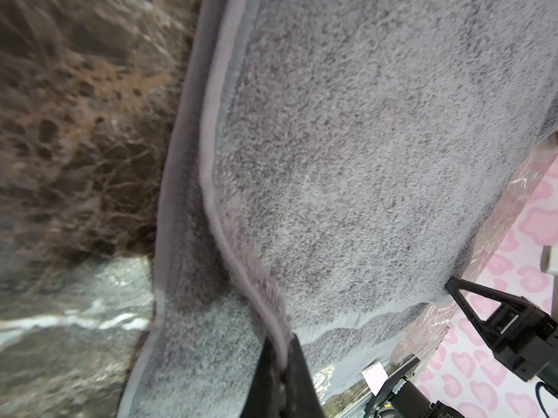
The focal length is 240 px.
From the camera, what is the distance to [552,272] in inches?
10.49

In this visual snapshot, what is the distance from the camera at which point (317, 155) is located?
88mm

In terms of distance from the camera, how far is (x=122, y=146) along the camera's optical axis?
0.240 feet

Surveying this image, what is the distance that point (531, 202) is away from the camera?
601 mm

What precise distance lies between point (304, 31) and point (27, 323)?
0.406 ft

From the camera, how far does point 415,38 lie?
90 millimetres

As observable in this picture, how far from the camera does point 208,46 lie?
7.3 cm

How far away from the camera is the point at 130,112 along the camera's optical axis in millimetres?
71

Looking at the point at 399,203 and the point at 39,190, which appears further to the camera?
the point at 399,203

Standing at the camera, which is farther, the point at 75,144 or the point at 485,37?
the point at 485,37

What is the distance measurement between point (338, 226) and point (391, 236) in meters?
0.054

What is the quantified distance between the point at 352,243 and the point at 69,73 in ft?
0.396

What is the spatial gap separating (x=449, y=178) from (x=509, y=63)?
0.065 metres

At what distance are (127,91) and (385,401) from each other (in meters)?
0.634

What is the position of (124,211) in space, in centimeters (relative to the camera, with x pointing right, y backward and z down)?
(-5.2, -8.1, 0.1)

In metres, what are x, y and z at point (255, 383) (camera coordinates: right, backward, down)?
(-0.007, -0.069, 0.047)

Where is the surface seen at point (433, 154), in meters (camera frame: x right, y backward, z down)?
(0.085, -0.131, -0.028)

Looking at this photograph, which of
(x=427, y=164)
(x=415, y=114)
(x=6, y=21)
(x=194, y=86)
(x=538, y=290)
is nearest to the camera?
(x=6, y=21)

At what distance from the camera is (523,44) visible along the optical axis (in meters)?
0.136

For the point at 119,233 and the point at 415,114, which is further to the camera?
the point at 415,114

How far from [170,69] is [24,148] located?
0.139ft

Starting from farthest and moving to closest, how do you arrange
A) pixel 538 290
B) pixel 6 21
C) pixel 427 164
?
pixel 538 290 → pixel 427 164 → pixel 6 21

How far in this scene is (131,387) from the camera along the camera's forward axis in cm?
11.2
